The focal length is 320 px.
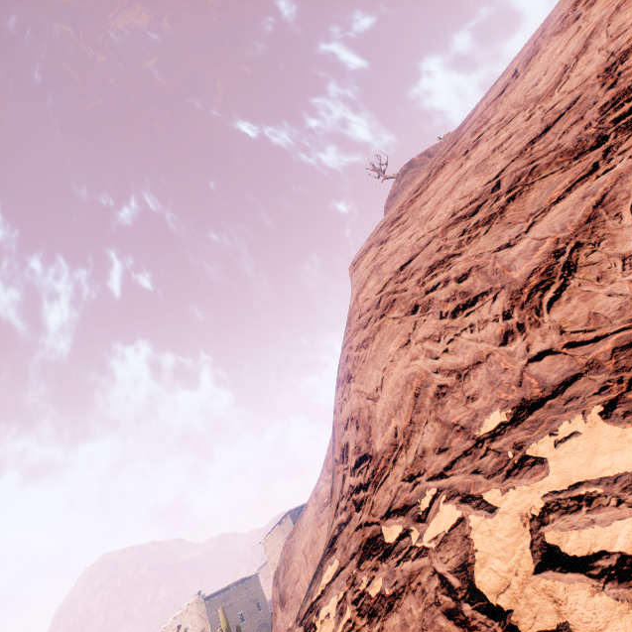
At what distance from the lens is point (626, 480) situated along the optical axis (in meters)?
1.50

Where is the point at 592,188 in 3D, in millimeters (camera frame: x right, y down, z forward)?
(2966, -1366, 3376)

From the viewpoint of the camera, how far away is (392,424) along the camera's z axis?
4644mm

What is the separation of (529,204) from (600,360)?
2.85 meters

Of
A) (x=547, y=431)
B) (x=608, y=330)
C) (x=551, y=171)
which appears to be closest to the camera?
(x=547, y=431)

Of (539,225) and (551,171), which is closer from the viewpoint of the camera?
(539,225)

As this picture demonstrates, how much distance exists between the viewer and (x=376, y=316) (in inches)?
265

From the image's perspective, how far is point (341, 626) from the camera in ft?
9.16

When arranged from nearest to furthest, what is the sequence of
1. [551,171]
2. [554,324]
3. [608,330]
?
[608,330], [554,324], [551,171]

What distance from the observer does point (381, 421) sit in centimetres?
492

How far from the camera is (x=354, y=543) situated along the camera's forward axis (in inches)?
151

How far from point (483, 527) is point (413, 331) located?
3.18 metres

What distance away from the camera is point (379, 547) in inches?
125

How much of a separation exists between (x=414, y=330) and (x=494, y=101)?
7.67 metres

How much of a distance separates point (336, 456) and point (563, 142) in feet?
21.6

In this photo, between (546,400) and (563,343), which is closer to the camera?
(546,400)

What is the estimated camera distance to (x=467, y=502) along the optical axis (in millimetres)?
2425

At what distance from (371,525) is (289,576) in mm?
19788

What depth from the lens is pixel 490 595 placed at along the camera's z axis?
1.67 meters

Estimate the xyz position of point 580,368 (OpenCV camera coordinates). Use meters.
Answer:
(2.02, 0.40, 2.40)

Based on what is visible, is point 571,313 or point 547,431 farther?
point 571,313

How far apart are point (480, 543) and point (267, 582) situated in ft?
306

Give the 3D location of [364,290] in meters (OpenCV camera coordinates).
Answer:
(1.34, -0.69, 8.53)
